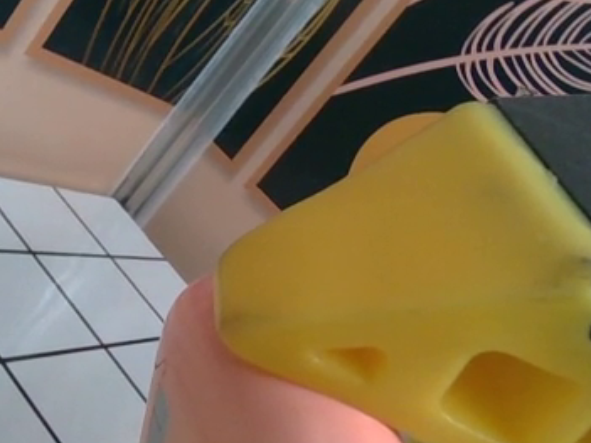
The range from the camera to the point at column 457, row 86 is 67.8 centimeters.
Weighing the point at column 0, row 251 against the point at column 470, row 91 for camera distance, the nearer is the point at column 0, row 251.
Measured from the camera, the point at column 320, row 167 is 72.4 centimeters away.
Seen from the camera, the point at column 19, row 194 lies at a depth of 57.5 centimeters.
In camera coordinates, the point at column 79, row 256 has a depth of 56.3 centimeters.
